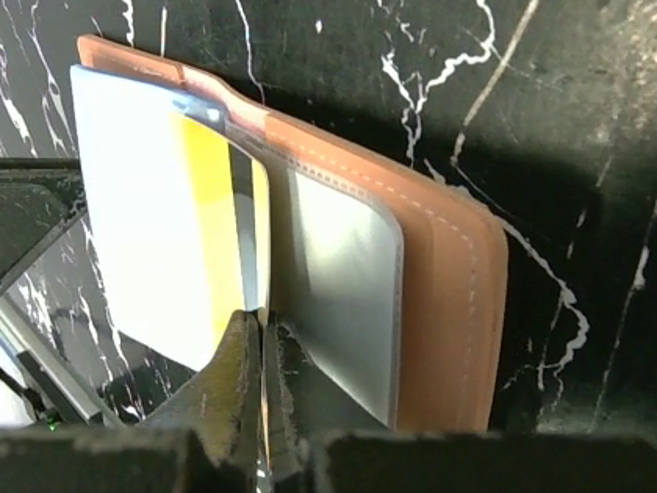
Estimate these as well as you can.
Input: Distance from the white-and-yellow plastic card at pixel x=152, y=229 to the open tan-pink leather card holder at pixel x=454, y=284?
Output: My estimate is 4.1 inches.
Input: Can you tell how far the open tan-pink leather card holder at pixel x=454, y=284 is from the camera?
Output: 4.3 inches, roughly.
Input: Say how far the point at x=118, y=354 is from the point at x=111, y=110.
Output: It comes to 6.4 inches.
